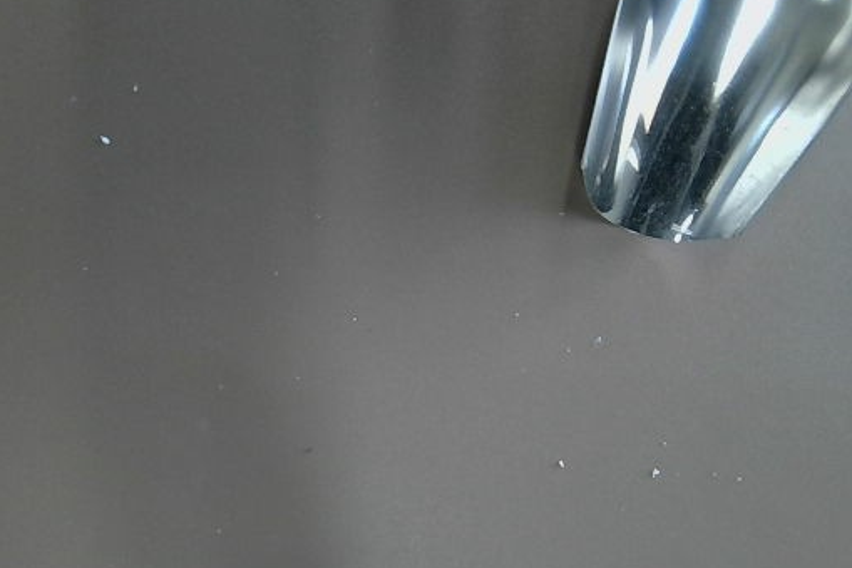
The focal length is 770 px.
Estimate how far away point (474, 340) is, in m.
0.320
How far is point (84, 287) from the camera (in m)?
0.310
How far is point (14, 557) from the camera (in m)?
0.323
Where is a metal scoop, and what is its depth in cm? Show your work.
Location: (750, 22)
Endpoints: (612, 38), (843, 93)
Span in the image = √((843 − 612)² + (93 − 38)²) = 237 px
Actual span ≈ 8.8 cm
Distance = focal length × actual span / span in the image = 770 × 8.8 / 237 = 28.6 cm
